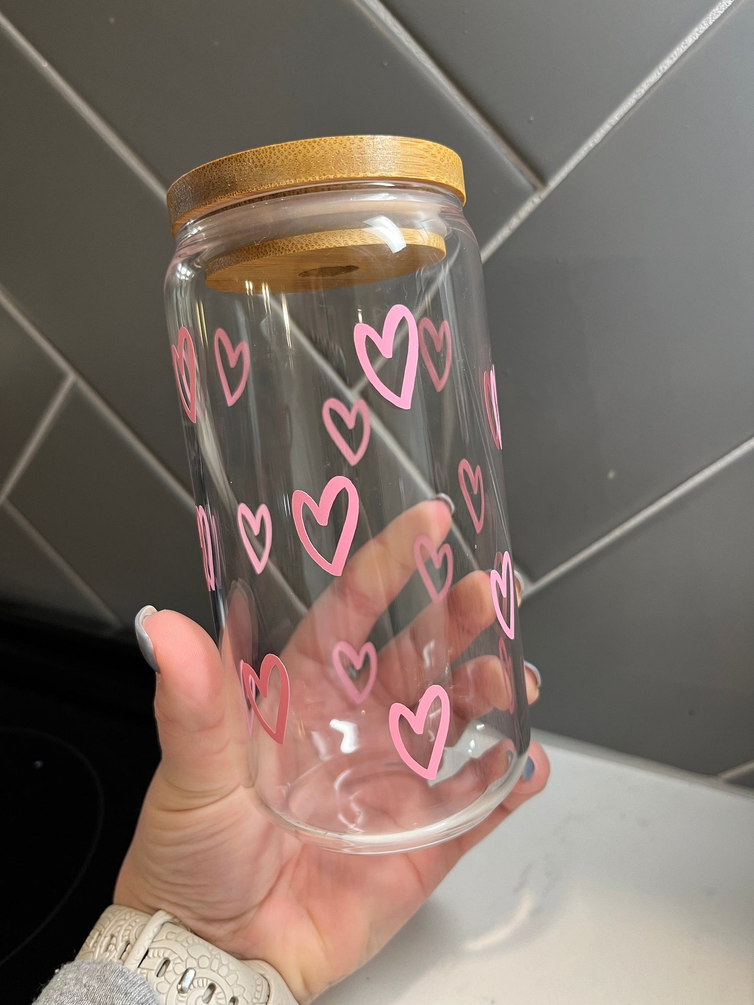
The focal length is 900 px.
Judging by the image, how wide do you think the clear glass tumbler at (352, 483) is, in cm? 6.9 centimeters
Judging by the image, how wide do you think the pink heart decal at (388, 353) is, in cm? 1.3 centimeters
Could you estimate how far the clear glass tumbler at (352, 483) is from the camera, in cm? 20.2 centimeters
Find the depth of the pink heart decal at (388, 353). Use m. 0.192 meters
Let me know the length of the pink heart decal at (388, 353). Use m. 0.022 meters
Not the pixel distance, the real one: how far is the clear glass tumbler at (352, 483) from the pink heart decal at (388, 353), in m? 0.030 meters
